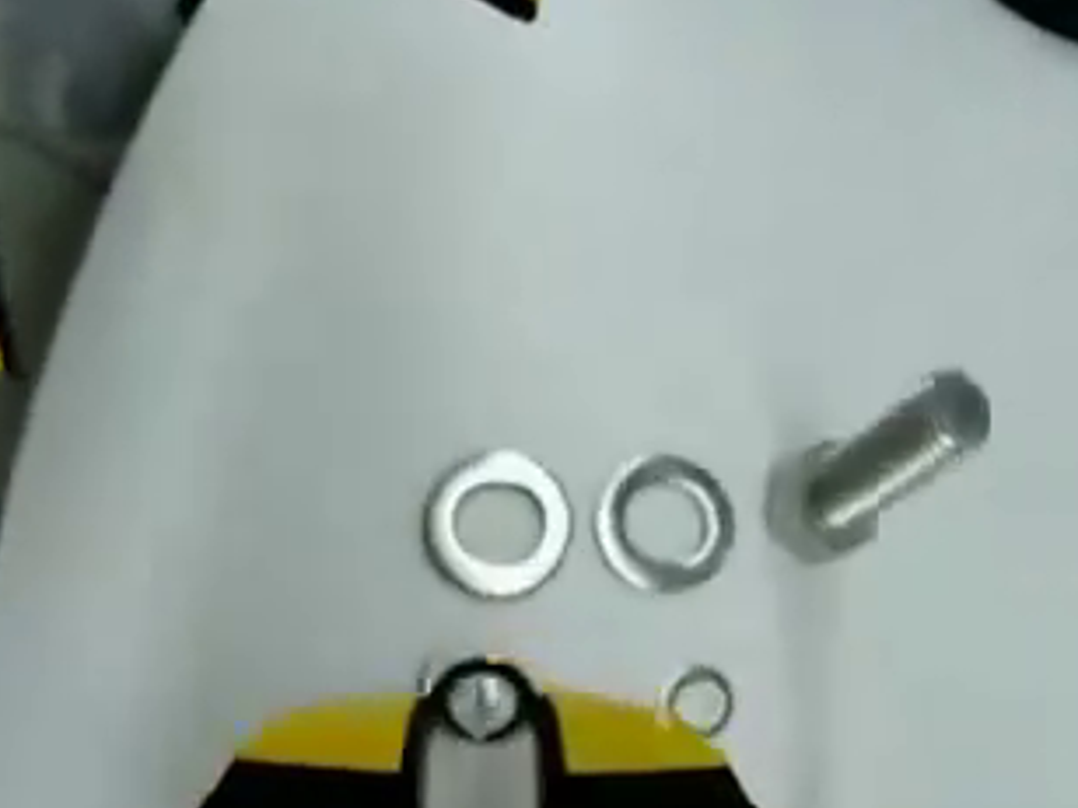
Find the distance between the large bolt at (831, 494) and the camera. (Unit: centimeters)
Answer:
The depth is 15.6 centimeters.
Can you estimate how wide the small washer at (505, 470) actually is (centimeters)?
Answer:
My estimate is 3.4 centimeters.
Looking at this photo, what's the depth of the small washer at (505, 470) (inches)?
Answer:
About 7.1 inches.
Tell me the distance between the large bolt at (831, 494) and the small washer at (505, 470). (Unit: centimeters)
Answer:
7.9 centimeters or so.
